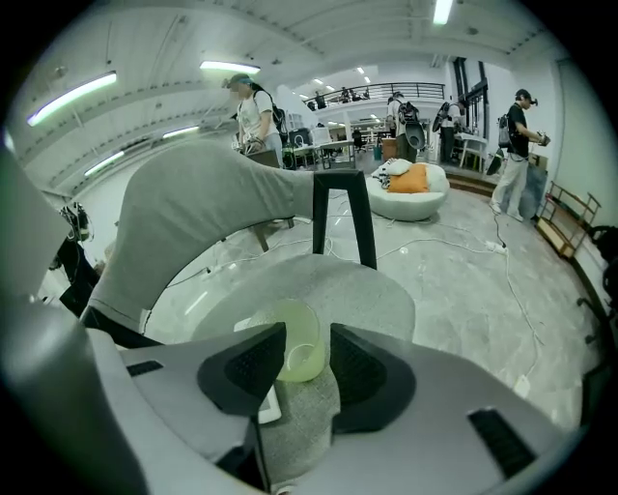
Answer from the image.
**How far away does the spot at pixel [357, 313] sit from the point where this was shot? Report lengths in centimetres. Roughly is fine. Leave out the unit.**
22

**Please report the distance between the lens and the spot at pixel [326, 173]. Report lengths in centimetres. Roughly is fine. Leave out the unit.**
26

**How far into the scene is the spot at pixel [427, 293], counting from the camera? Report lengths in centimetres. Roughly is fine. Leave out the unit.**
65

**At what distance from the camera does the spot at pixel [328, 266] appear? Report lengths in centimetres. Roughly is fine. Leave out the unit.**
33

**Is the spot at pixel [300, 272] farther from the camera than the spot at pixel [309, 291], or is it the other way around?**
spot at pixel [300, 272]

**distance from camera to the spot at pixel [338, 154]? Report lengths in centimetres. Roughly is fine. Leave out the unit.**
344

